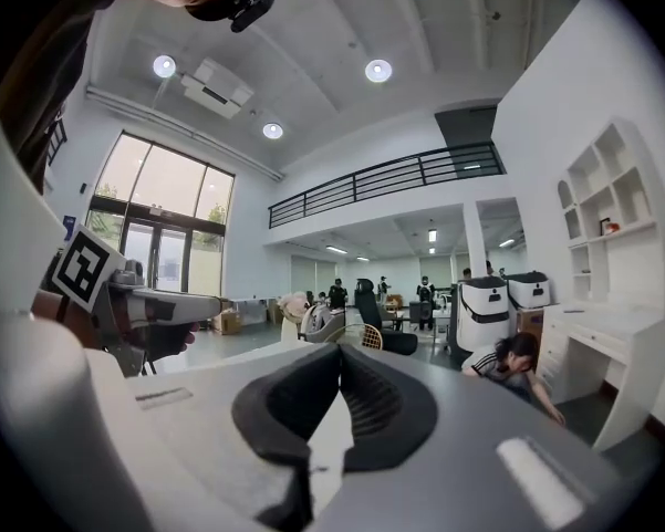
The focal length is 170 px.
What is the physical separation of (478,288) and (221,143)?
6170 millimetres

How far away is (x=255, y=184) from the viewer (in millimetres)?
4901

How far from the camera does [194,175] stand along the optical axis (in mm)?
3539

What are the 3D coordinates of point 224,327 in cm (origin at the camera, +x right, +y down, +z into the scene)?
(-241.3, 137.9, 328.4)

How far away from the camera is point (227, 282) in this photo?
13.609 feet

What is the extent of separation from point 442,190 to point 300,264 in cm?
534.0

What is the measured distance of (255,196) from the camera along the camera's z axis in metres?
4.91

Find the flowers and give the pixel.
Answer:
(292, 305)

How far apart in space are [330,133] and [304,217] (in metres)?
2.62

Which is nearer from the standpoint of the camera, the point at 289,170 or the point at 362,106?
the point at 362,106

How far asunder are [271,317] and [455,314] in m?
4.62

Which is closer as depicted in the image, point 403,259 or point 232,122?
point 232,122

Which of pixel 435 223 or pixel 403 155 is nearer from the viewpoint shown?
pixel 403 155

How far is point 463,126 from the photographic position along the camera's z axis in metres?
2.94

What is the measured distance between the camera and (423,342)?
8.847ft

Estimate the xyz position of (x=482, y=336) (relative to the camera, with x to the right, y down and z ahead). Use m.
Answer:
(1.623, 0.789, 1.357)

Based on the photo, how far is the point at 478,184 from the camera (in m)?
2.13

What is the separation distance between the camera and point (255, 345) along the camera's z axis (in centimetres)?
280.0
